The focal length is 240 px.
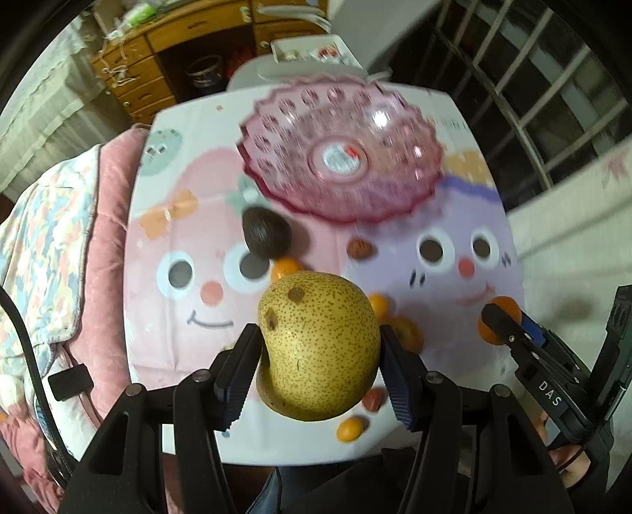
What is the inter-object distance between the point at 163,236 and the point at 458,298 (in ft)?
1.466

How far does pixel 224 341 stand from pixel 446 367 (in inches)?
12.10

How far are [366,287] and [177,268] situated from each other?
0.263m

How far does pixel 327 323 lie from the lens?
3.54 inches

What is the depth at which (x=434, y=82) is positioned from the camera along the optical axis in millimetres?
566

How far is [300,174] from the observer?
1.080ft

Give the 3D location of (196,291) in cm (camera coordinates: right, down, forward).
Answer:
(-16.1, 3.2, 30.2)

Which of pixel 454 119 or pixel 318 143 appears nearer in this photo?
pixel 318 143

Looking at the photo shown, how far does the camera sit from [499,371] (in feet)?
0.934

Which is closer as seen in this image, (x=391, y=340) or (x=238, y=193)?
(x=391, y=340)

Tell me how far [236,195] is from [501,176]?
1.954 ft

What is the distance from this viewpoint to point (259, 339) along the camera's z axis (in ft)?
0.340

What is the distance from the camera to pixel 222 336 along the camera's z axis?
0.958 ft

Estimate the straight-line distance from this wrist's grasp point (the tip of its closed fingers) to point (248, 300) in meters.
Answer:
0.191

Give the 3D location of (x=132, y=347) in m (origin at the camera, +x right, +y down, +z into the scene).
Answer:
(-0.281, 0.121, 0.283)

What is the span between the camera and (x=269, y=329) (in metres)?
0.096

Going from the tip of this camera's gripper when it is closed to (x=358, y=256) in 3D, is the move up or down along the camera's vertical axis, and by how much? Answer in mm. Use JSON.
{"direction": "up", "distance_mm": 50}

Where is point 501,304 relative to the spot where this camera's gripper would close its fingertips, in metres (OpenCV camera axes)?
(0.163, -0.003, 0.034)

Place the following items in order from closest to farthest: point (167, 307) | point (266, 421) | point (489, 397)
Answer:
point (489, 397) < point (266, 421) < point (167, 307)

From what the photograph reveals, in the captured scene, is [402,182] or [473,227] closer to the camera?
[402,182]

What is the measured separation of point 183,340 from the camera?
289 millimetres

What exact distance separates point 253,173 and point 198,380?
243 millimetres

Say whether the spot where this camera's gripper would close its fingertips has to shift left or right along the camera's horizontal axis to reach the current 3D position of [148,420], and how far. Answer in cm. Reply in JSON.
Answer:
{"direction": "left", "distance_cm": 5.5}

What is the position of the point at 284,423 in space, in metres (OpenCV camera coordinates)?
(-0.040, 0.203, 0.271)

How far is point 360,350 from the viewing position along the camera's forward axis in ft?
0.304

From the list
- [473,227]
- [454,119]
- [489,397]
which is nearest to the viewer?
[489,397]
